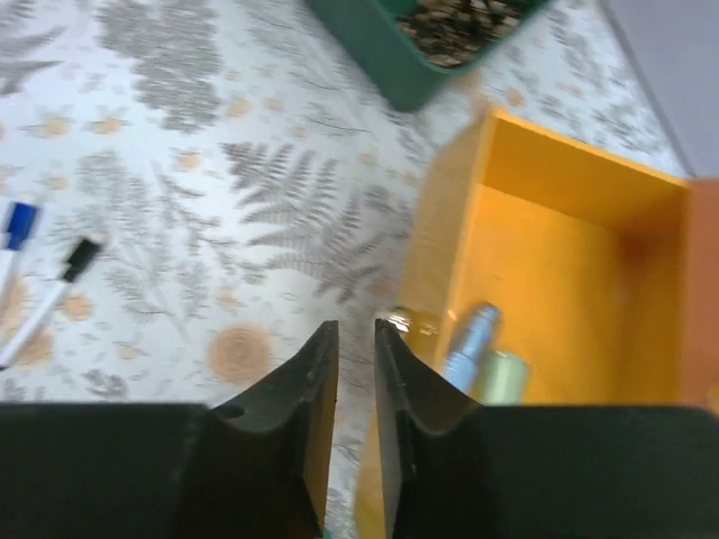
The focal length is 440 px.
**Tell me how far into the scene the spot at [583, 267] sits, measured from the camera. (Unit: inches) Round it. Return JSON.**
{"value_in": 11}

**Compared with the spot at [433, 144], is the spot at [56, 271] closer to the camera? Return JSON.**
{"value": true}

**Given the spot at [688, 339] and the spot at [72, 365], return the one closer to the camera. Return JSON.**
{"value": "spot at [688, 339]"}

